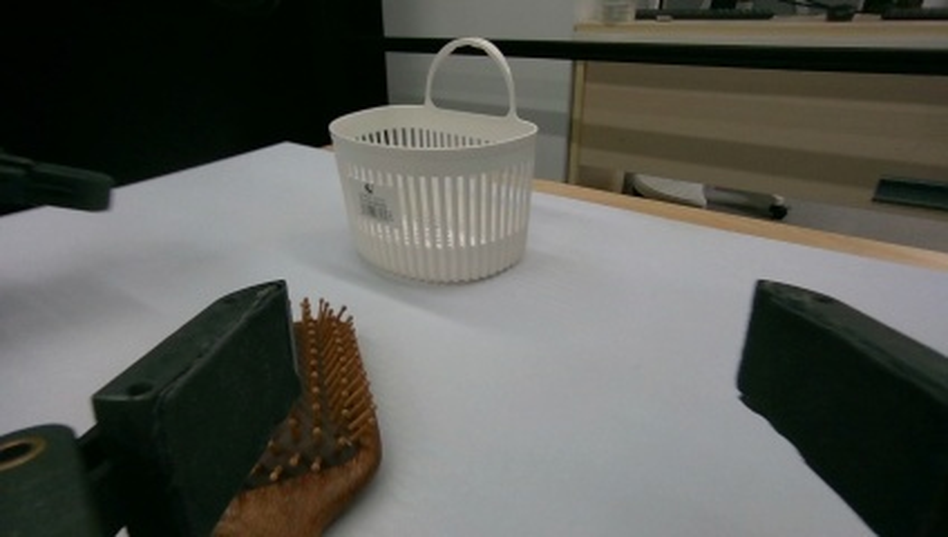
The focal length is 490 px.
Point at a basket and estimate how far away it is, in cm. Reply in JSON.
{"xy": [434, 191], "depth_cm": 31.6}
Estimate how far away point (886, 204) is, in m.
1.19
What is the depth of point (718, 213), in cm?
50.5
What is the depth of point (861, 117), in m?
1.14
